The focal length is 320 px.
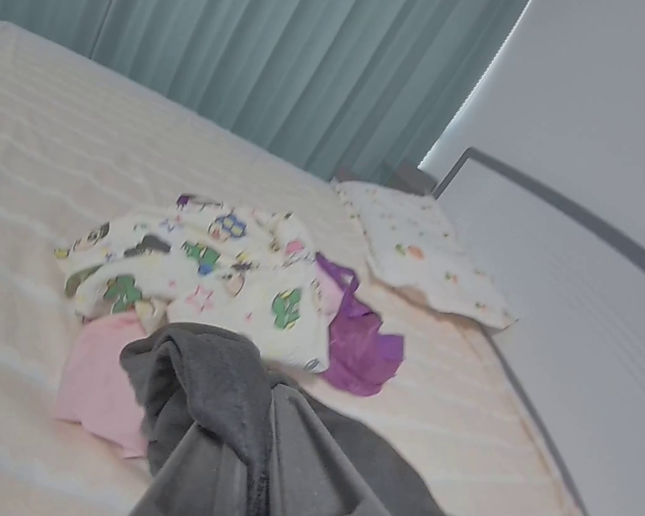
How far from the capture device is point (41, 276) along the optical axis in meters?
0.246

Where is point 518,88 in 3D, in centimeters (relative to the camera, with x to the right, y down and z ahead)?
(85.6, -67.6, 118.0)

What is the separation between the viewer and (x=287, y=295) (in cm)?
34.3

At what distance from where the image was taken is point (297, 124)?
4.801 feet

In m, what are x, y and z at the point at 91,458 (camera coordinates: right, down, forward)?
(-0.159, 0.154, 0.178)

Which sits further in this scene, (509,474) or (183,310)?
(509,474)

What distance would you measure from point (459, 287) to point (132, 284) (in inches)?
30.64

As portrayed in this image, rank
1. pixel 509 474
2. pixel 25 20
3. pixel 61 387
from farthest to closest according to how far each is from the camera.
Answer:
pixel 25 20 > pixel 509 474 > pixel 61 387

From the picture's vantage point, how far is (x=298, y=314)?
13.75 inches

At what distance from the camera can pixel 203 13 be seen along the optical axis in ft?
3.647

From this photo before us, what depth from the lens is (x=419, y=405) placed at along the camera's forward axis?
1.628 feet

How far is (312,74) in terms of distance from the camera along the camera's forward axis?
1339 millimetres

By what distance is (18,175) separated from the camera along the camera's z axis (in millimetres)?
303

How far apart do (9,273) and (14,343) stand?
8.1cm

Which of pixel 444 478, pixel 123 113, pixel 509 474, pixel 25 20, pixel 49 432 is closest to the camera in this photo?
pixel 49 432

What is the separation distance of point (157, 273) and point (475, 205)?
115.4 centimetres

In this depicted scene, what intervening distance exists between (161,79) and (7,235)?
134.5cm

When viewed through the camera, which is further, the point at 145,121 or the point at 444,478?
the point at 145,121

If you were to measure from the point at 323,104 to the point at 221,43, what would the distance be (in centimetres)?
55.0

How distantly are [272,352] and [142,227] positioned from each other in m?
0.192

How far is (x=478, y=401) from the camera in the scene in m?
0.627

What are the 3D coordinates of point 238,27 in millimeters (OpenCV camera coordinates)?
(-331, -1015, 1175)

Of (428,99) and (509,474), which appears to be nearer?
(509,474)
